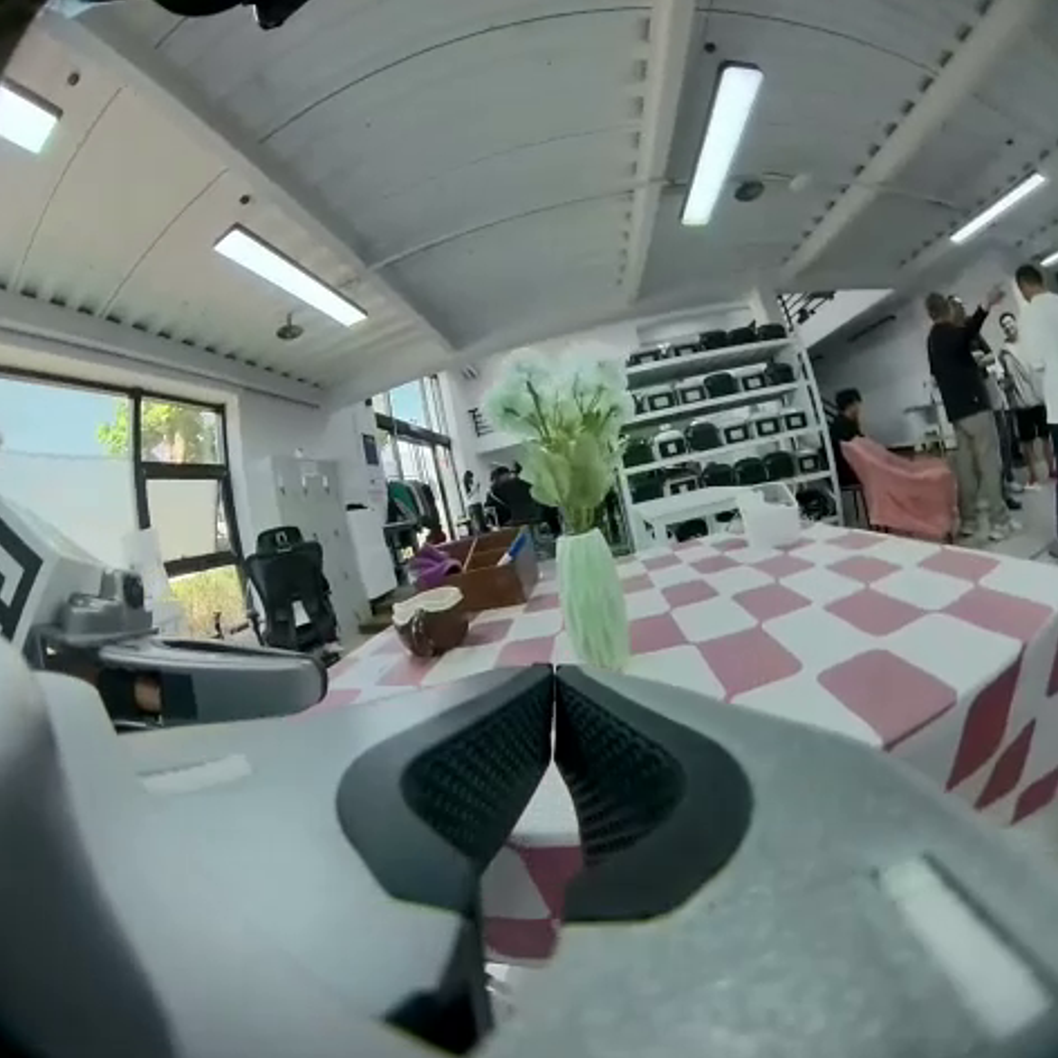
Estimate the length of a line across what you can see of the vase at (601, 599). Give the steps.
Physical size ≈ 5.3 cm
Edges: (560, 605), (625, 596)
Size in the image = sqrt((625 - 560)^2 + (605 - 596)^2) = 66 px
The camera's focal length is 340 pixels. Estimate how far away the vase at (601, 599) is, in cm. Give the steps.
Distance from the camera = focal length * physical size / size in the image = 340 * 5.3 / 66 = 27.3 cm
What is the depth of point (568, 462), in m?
0.264
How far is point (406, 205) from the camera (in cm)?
158.9
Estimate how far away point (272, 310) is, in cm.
200.3
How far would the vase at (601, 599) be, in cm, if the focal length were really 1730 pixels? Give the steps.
Distance from the camera = focal length * physical size / size in the image = 1730 * 5.3 / 66 = 138.9 cm
